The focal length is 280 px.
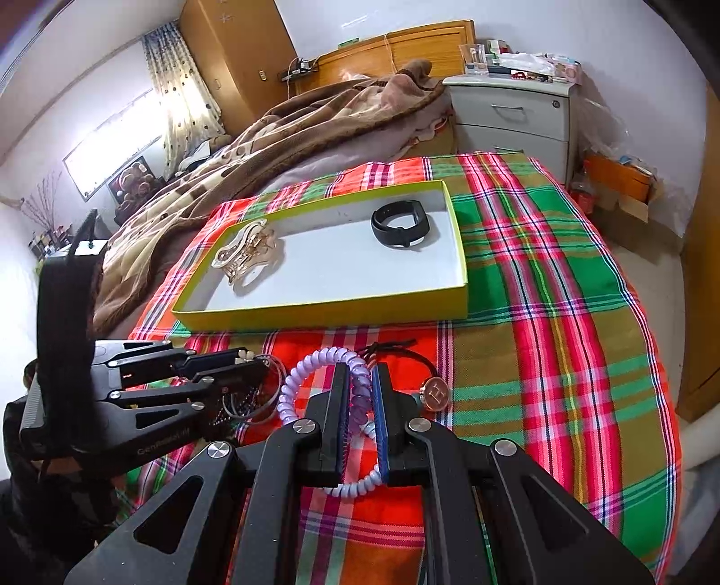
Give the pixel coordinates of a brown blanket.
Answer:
(292, 116)

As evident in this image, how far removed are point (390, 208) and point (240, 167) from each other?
1.678 ft

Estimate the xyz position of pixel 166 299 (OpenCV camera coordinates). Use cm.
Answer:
(-28.3, 0.7, 33.5)

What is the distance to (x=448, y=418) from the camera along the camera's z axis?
0.472ft

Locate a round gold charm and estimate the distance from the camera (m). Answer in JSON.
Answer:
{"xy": [435, 393], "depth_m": 0.148}

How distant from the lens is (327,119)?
0.99 metres

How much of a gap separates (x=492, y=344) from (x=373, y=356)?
8.2 cm

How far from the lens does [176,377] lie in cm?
22.2

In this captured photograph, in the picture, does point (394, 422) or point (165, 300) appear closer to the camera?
point (394, 422)

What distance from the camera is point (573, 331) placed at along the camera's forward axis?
0.15 metres

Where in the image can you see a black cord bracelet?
(404, 351)

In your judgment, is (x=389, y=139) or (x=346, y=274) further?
(x=389, y=139)

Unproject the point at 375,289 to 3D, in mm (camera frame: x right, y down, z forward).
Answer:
(12, -3, 227)

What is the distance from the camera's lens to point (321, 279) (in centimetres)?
25.4

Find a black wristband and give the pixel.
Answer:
(400,222)

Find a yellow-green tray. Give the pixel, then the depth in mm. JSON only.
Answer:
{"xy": [324, 310], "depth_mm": 194}

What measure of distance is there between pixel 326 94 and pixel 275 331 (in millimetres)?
1446

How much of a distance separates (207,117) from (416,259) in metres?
2.76

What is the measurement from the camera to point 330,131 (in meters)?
0.65

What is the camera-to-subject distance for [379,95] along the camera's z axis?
2.951ft

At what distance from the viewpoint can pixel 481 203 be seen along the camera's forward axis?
0.27 metres

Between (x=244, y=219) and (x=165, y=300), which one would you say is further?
(x=244, y=219)

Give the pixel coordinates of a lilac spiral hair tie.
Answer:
(315, 374)
